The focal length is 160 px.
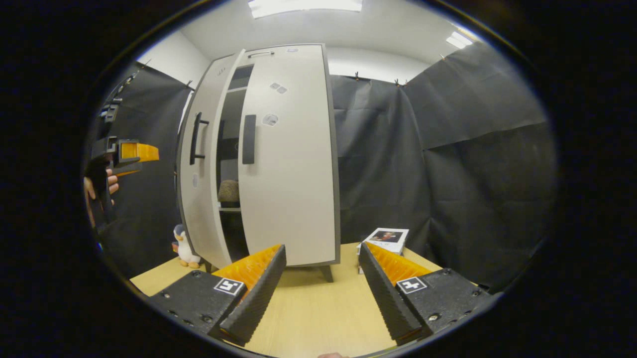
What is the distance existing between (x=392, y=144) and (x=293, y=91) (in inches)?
33.63

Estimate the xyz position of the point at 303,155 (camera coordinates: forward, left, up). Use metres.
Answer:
(0.410, 0.041, 0.081)

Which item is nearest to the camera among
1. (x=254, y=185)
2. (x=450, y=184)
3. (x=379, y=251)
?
(x=379, y=251)

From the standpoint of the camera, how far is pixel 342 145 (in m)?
0.99

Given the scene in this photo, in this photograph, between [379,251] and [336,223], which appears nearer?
[379,251]

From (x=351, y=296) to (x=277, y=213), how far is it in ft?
1.19

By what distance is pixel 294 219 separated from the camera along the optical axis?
0.41 m

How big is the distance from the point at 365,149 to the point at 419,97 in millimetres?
697

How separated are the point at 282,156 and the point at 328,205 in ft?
0.63

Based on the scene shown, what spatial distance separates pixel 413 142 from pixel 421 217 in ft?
2.09

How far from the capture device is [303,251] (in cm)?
41.4

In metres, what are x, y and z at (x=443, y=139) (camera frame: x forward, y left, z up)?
(0.799, -0.838, 0.331)

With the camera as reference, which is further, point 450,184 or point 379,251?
point 450,184

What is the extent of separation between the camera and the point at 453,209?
79.9 centimetres

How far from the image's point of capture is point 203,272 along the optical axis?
0.218 ft

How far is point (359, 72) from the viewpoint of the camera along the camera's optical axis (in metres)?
1.01

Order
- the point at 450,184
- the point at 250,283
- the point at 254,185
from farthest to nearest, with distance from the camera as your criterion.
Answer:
1. the point at 450,184
2. the point at 254,185
3. the point at 250,283

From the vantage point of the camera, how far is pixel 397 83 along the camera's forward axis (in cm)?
100.2

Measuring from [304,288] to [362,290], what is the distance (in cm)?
18.7

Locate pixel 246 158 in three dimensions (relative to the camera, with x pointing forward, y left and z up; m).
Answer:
(0.351, 0.176, 0.066)

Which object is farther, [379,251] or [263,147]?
[263,147]

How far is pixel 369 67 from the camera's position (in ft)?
3.33

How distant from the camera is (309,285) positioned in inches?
17.16
